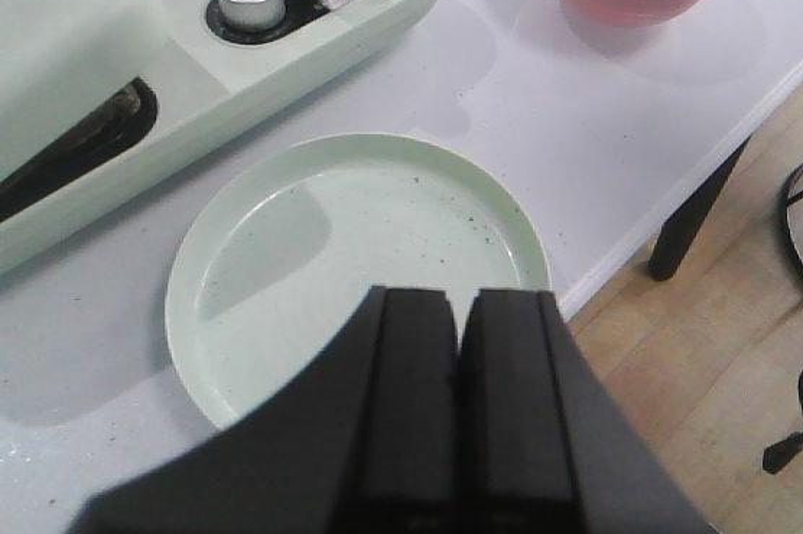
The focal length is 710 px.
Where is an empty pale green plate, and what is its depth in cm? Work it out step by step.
Position in the image: (348, 254)
Opposite edges: (165, 324), (504, 189)
Size in the image = √((504 − 165)² + (324 − 189)²) = 365 px
True size ≈ 18.0 cm
Depth = focal length × true size / size in the image = 710 × 18.0 / 365 = 35.0 cm
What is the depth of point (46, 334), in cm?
33.7
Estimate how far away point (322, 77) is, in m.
0.41
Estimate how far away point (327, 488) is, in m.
0.07
